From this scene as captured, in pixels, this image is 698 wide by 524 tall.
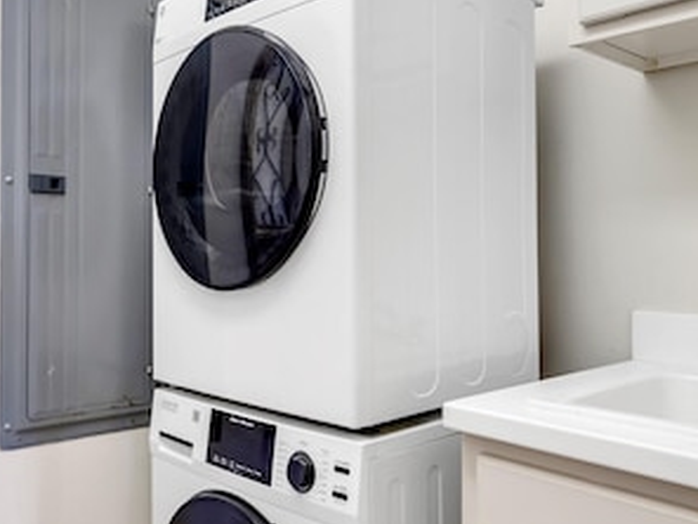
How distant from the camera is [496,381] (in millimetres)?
1585

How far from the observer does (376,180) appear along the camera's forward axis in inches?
50.8

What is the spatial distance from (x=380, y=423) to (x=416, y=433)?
8 centimetres

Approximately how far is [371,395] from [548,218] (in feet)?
2.96

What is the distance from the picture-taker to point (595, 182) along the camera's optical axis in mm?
1871

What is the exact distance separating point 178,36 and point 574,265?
1118mm

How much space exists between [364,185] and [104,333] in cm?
86

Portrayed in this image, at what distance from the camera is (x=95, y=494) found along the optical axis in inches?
69.6

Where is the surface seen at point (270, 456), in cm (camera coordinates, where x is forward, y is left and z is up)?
(138, 15, -37)

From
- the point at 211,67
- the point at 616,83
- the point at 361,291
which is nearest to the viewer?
the point at 361,291

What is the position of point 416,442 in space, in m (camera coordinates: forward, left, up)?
(1.35, -0.12, -0.33)

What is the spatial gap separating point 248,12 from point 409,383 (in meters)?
0.78

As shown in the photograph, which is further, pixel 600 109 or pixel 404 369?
pixel 600 109

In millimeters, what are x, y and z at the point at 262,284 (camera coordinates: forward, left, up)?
(1414, 169, -43)

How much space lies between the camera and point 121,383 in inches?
71.0

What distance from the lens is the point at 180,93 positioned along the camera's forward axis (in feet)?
5.18

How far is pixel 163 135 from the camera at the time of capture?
5.33ft

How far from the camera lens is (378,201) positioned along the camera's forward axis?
130cm

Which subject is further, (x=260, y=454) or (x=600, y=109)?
(x=600, y=109)

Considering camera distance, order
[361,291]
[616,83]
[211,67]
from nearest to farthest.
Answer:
1. [361,291]
2. [211,67]
3. [616,83]

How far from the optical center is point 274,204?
1.36 m

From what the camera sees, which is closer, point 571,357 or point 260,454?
point 260,454

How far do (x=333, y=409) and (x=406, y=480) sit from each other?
19 centimetres
